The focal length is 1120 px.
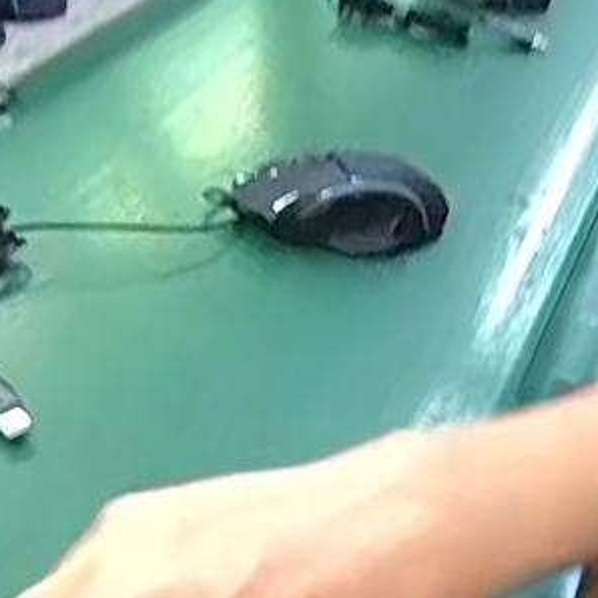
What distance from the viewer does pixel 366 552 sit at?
0.968ft

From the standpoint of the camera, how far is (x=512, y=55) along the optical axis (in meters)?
0.852

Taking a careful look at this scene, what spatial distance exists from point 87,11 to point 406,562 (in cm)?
66.0

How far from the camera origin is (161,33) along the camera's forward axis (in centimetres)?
104.2

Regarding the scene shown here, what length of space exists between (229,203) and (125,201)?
22.93 inches

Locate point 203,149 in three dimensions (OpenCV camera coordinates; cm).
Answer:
(-9.4, -14.8, 110.6)

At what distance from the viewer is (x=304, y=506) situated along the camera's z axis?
300mm

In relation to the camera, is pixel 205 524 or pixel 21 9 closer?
pixel 205 524

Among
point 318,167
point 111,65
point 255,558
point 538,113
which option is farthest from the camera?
point 111,65

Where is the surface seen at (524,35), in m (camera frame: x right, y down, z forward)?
(0.167, -0.196, 0.843)

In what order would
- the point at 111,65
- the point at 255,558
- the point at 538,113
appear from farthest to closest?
the point at 111,65
the point at 538,113
the point at 255,558

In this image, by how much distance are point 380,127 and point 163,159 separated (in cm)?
25.9

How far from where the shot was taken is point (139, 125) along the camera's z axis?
1118 mm

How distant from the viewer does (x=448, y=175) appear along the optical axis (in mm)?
1014

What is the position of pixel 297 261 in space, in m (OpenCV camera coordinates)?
(-0.001, -0.021, 0.622)

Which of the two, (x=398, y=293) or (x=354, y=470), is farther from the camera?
(x=398, y=293)

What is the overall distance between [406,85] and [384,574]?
67.8 centimetres

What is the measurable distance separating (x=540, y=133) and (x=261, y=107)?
10.37 inches

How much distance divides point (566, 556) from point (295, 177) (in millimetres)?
329

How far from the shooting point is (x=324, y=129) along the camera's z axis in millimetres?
1019

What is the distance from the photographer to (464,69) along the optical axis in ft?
2.898

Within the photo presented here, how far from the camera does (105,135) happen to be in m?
1.137

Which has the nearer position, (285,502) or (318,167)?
(285,502)
